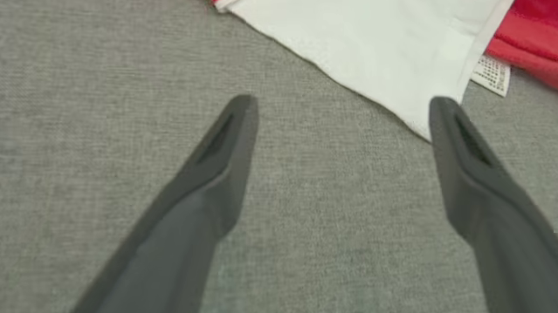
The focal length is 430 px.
Distance from pixel (344,187) to pixel (456,159)?
[A] 0.09 m
[B] 0.04 m

A

Pixel (314,22) and pixel (344,187): which one is nearer to the camera?
[A] pixel (314,22)
[B] pixel (344,187)

B

Tell me the distance between the camera and pixel (165,286).
[A] 0.15 m
[B] 0.07 m
[C] 0.03 m

B

For this image, determine the depth of pixel (456,159).
[A] 0.08 m
[B] 0.39 m
[C] 0.86 m
[D] 0.18 m

A

how far is it pixel (165,286) to pixel (314,22)
[A] 0.10 m
[B] 0.40 m
[C] 0.25 m
[D] 0.16 m

D

Guess how far pixel (210,105) is from the lens.
[A] 0.30 m
[B] 0.17 m
[C] 0.92 m
[D] 0.53 m

B

What's the spatial distance between pixel (210,105) and pixel (413,298)?
[A] 0.11 m
[B] 0.27 m
[C] 0.17 m

A

